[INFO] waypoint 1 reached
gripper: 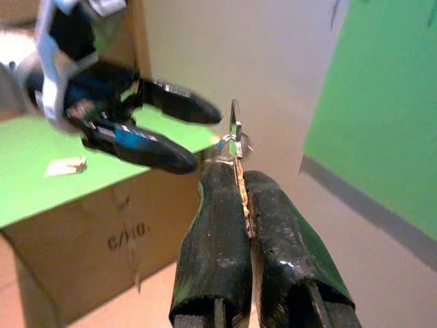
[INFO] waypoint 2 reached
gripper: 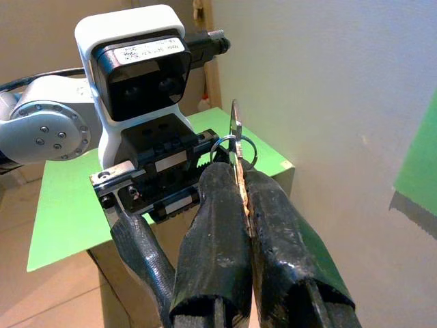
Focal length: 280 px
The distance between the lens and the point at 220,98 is 37.7 in.
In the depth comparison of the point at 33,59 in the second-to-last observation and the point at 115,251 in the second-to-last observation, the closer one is the point at 33,59 in the second-to-last observation.
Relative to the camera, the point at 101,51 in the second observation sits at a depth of 4.6 in.
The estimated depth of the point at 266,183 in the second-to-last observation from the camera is 3.1 in.
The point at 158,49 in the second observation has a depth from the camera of 4.8 in.
